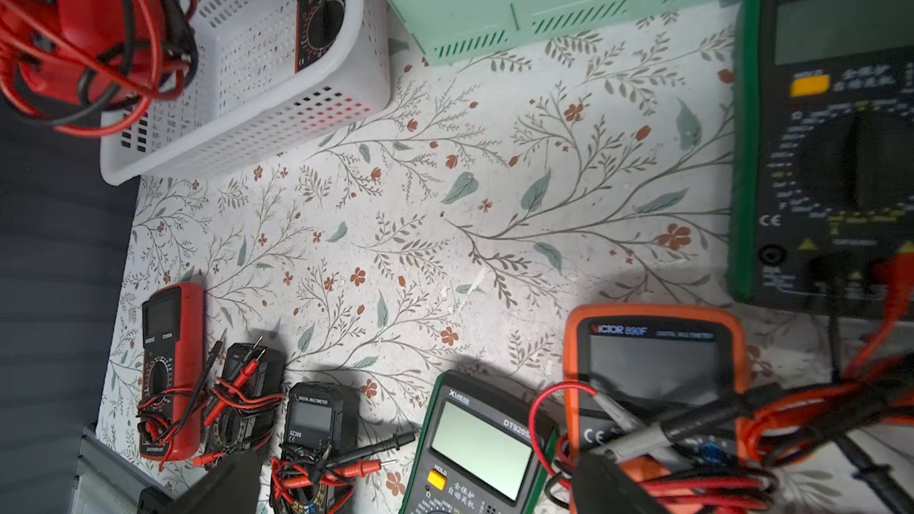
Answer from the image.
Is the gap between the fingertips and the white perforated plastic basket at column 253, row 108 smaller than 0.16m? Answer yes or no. no
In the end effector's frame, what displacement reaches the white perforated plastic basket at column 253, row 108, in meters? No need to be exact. Shift 0.13m left, 0.08m up and 0.23m forward.
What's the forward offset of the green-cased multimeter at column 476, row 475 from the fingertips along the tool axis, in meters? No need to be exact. Approximately 0.09m.
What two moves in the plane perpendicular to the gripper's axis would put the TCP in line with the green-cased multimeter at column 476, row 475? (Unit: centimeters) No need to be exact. It's 4cm right and 13cm down.
